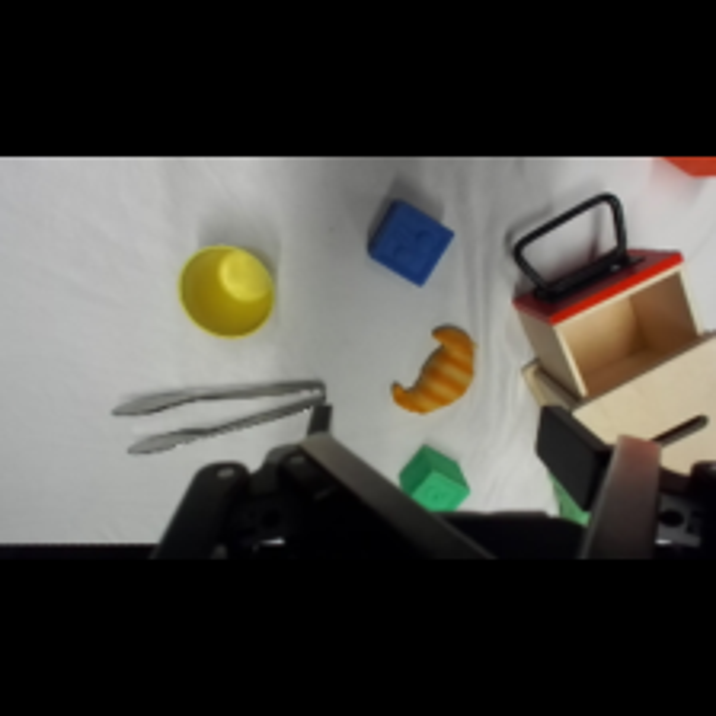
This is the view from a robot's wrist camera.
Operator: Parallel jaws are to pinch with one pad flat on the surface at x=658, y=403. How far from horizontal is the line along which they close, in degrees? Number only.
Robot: 87
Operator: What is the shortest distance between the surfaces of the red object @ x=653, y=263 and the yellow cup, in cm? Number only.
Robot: 25
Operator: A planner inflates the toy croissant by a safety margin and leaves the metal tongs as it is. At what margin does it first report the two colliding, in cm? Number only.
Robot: 8
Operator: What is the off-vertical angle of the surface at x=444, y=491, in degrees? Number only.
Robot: 88
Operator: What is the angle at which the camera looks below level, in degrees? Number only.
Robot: 69
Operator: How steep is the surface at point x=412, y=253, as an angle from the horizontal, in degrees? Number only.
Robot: 1
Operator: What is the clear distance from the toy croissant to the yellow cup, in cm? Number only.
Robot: 16
